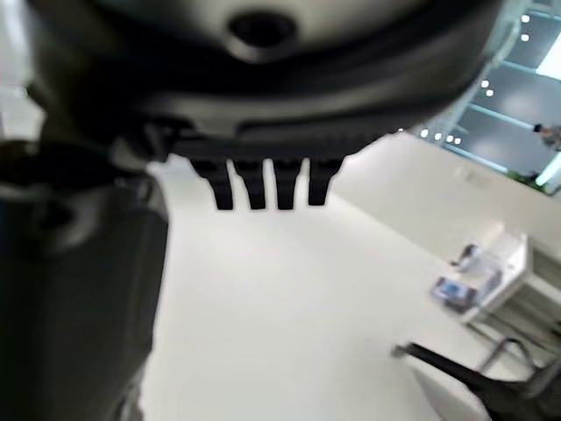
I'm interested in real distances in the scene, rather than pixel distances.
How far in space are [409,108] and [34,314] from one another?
0.09 metres

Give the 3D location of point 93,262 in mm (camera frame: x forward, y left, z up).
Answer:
(57, 40, -9)

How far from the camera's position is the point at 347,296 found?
1037 millimetres

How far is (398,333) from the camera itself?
0.97 m

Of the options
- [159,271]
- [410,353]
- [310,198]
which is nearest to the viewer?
[159,271]

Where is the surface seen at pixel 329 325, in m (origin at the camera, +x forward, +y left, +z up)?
(0.918, -0.171, -0.370)

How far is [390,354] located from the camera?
89.8cm

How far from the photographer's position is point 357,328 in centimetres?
94.1

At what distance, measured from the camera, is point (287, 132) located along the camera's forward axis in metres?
0.06

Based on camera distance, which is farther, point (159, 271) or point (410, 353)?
point (410, 353)

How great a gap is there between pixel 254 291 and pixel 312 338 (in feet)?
0.82

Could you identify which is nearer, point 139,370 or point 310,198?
point 139,370

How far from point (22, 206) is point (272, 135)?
0.05 m

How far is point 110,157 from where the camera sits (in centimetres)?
6.1

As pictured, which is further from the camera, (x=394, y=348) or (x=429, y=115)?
(x=394, y=348)

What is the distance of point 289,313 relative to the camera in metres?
0.91

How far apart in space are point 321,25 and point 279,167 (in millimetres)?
55

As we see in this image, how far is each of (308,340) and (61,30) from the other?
0.92 m

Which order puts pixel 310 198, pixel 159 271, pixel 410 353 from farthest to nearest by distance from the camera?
pixel 410 353 → pixel 310 198 → pixel 159 271

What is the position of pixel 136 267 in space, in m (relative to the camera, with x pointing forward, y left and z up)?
(0.066, 0.036, -0.012)

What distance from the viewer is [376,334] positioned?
0.94m

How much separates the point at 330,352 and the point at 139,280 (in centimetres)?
89.7

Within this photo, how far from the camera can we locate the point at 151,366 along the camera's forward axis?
647mm
